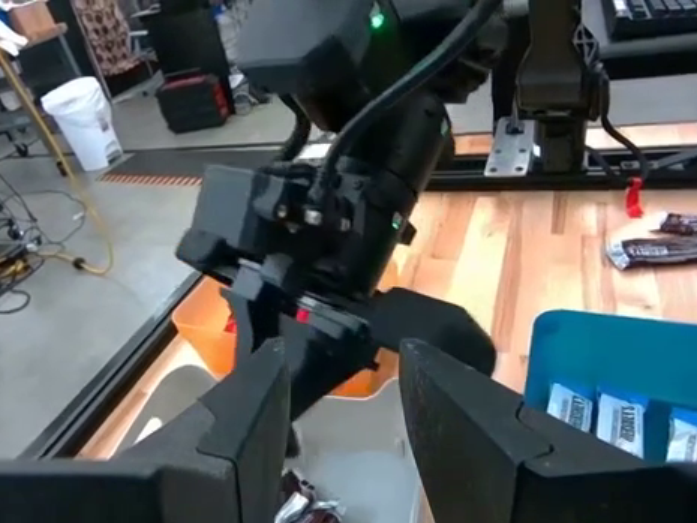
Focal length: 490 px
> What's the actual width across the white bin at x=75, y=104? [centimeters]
40.4
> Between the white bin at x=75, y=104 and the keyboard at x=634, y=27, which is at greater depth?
white bin
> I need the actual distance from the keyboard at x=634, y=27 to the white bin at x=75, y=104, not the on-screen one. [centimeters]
371.6
